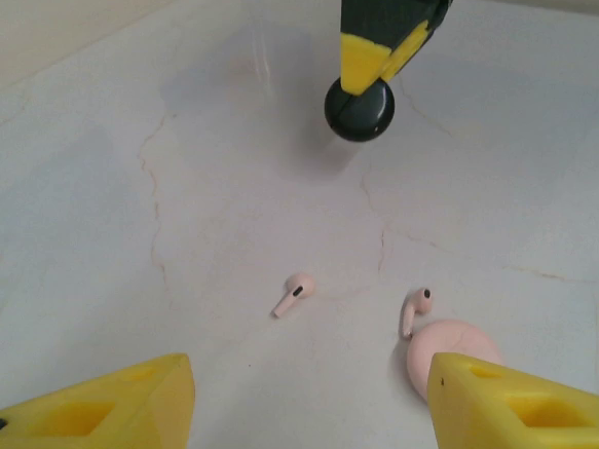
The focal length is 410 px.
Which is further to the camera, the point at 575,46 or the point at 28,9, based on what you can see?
the point at 28,9

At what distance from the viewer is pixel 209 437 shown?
20.9cm

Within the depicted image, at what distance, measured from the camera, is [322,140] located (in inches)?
14.37

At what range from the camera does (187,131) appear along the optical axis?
1.272 ft

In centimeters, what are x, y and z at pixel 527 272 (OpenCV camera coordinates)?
(14.9, 3.2, 26.0)

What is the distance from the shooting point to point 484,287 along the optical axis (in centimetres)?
25.6

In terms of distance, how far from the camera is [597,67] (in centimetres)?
41.6

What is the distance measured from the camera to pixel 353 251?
281mm

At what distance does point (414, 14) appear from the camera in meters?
0.240

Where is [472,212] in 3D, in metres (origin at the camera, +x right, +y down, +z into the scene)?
(0.128, -0.009, 0.297)

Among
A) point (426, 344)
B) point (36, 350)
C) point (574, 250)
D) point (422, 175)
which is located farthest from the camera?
point (422, 175)

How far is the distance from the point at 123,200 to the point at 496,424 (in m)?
0.322

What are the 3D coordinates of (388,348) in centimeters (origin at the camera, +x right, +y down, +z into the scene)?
(5.2, 7.2, 23.3)

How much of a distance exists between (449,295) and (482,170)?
0.127 metres

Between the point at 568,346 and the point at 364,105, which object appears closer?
the point at 568,346

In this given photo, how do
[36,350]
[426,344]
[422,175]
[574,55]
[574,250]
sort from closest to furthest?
[426,344] < [36,350] < [574,250] < [422,175] < [574,55]

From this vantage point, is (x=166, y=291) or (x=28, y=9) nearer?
(x=166, y=291)

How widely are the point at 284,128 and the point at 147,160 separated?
127mm

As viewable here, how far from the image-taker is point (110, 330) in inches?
9.95

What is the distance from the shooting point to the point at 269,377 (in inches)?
8.94

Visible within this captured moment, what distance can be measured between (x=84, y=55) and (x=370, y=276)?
0.469 meters

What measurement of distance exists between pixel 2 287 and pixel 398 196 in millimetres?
291

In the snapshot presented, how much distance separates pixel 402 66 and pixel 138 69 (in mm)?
325
